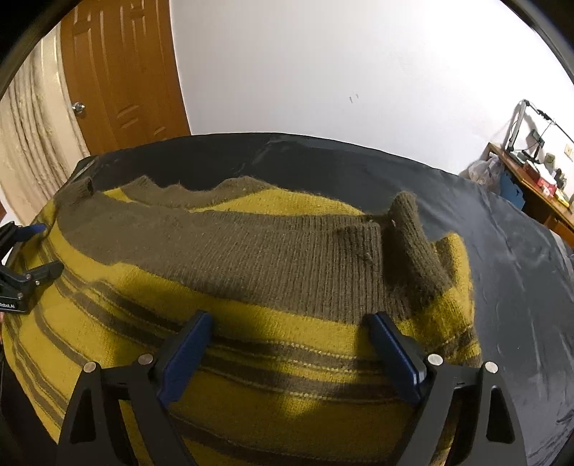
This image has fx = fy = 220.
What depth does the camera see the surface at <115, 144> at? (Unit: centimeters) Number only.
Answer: 86.3
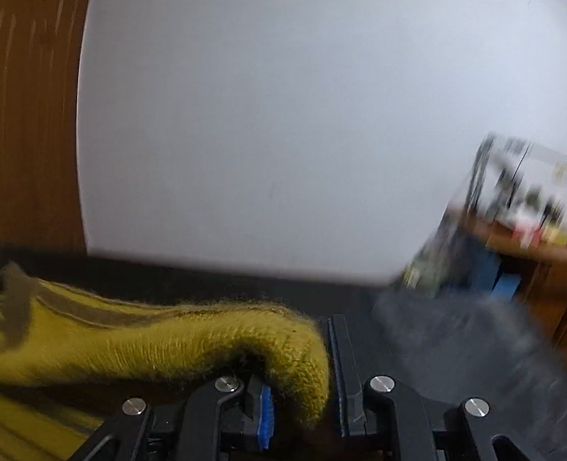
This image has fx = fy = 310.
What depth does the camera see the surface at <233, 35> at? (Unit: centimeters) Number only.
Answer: 127.3
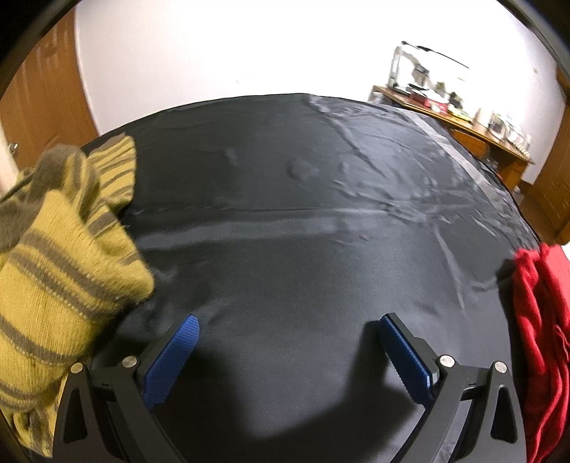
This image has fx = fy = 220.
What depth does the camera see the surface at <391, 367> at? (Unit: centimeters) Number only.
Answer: 10.0
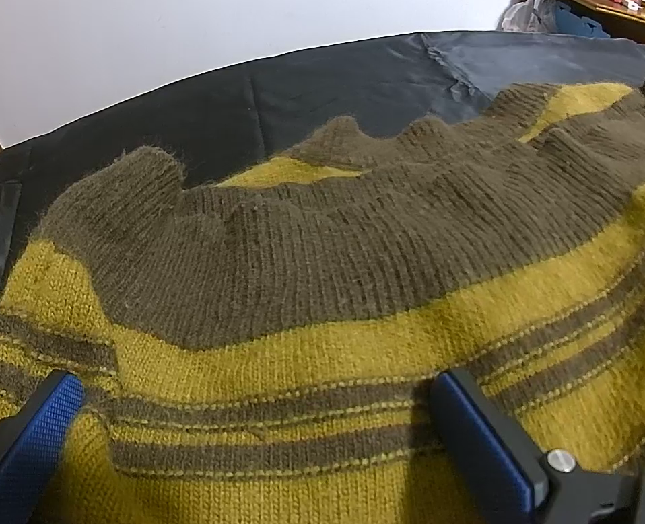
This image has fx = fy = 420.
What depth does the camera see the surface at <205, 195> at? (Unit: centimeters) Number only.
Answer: 17.6
